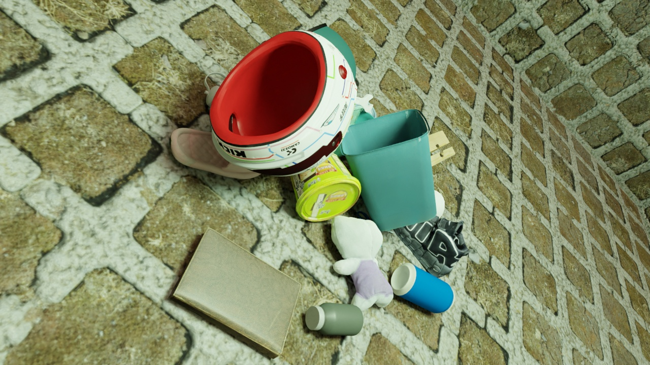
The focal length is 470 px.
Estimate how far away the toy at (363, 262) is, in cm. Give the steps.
Opposite edges: (347, 216), (364, 310)
Actual size across the line of sight ≈ 20.7 cm
Size in the image = sqrt((364 - 347)^2 + (310 - 216)^2) = 96 px
Depth = focal length * actual size / size in the image = 470 * 20.7 / 96 = 101.3 cm
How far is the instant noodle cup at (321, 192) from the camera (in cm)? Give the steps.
Opposite edges: (296, 212), (357, 179)
Actual size across the line of sight ≈ 15.0 cm
Size in the image = sqrt((357 - 296)^2 + (212 - 179)^2) = 69 px
Depth = focal length * actual size / size in the image = 470 * 15.0 / 69 = 102.2 cm
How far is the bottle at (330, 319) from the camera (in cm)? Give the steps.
Opposite edges: (305, 318), (363, 320)
Actual size across the line of sight ≈ 11.2 cm
Size in the image = sqrt((363 - 305)^2 + (320 - 318)^2) = 58 px
Depth = focal length * actual size / size in the image = 470 * 11.2 / 58 = 90.8 cm
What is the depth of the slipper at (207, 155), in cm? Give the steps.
Opposite edges: (171, 150), (259, 174)
Actual size across the line of sight ≈ 18.1 cm
Size in the image = sqrt((259 - 171)^2 + (174 - 150)^2) = 91 px
Depth = focal length * actual size / size in the image = 470 * 18.1 / 91 = 93.5 cm
